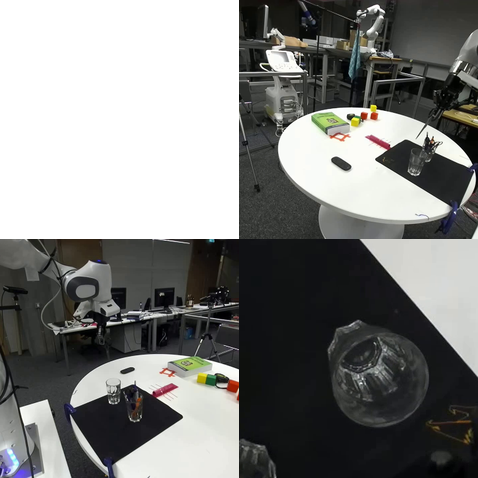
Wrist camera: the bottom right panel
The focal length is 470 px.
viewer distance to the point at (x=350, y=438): 507 millimetres
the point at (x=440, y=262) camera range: 478 millimetres
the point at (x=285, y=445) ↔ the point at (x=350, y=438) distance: 67 millimetres
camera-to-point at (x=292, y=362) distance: 479 millimetres
